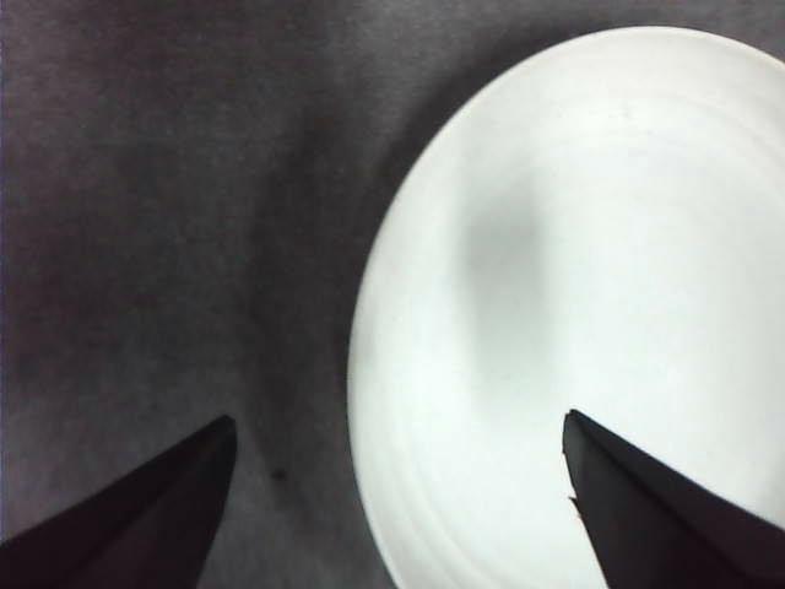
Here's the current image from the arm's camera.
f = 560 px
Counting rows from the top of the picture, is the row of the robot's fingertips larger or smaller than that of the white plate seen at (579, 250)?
The row number is larger for the robot's fingertips.
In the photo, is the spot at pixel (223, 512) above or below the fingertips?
The spot at pixel (223, 512) appears below the fingertips in the photo.
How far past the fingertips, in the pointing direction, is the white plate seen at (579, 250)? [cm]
Close to 7.0 centimeters.
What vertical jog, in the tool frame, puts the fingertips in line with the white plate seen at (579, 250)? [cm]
The gripper should go 2.1 centimeters up.
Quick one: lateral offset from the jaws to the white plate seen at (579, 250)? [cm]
My estimate is 5.7 centimeters right.
